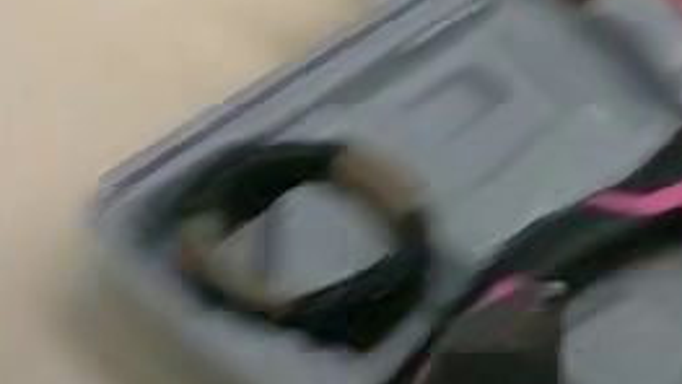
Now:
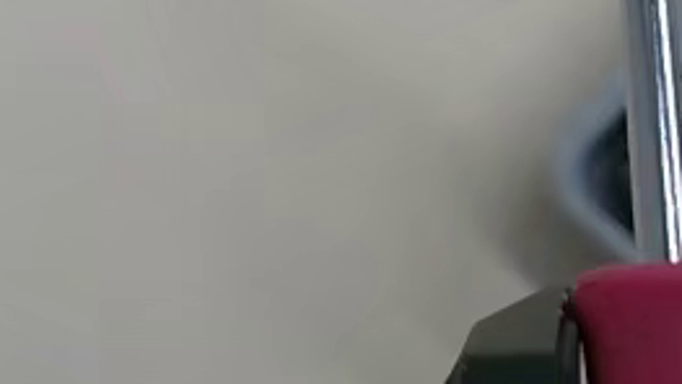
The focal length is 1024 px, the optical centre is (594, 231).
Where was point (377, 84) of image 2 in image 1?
out of view
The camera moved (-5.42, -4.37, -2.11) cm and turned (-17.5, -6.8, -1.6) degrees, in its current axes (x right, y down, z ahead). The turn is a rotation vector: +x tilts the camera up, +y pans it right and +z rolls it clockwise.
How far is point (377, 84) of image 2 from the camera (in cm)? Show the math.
In image 1: out of view, so can't triangulate
Depth by eye ≈ 20.8 cm
